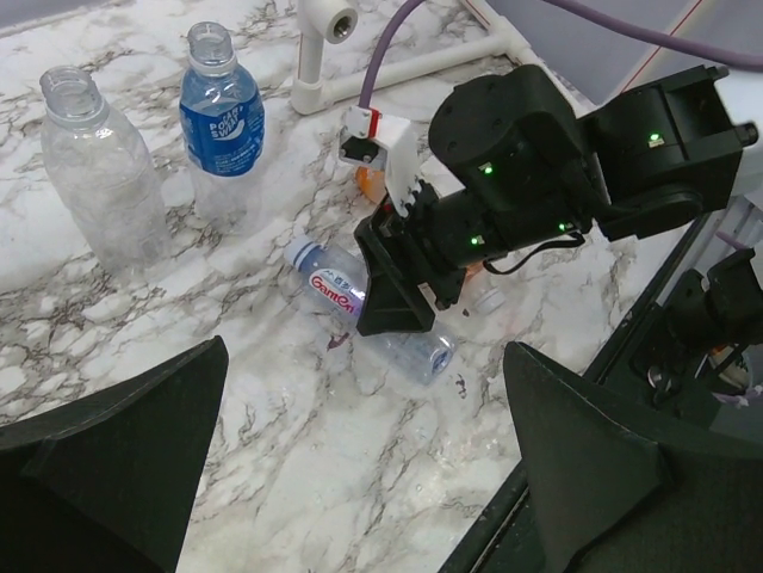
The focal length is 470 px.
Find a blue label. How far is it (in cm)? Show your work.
Pixel: (223, 142)
Opposite edges: (186, 143), (262, 132)
Size in pixels = sqrt((262 - 186)^2 + (143 - 132)^2) = 77 px
True size ≈ 6.0 cm
Distance from the camera = focal length * true size / size in pixels = 470 * 6.0 / 77 = 36.6 cm
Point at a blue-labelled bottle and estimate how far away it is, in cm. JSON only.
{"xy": [221, 102], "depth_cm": 33.6}
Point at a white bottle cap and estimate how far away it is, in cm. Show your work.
Pixel: (301, 245)
Opposite edges: (288, 262), (308, 237)
Size in pixels = sqrt((308 - 288)^2 + (262 - 237)^2) = 32 px
True size ≈ 3.2 cm
Distance from the camera = focal length * true size / size in pixels = 470 * 3.2 / 32 = 47.0 cm
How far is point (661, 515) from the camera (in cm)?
6.6
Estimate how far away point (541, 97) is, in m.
0.241
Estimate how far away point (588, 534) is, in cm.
8.9
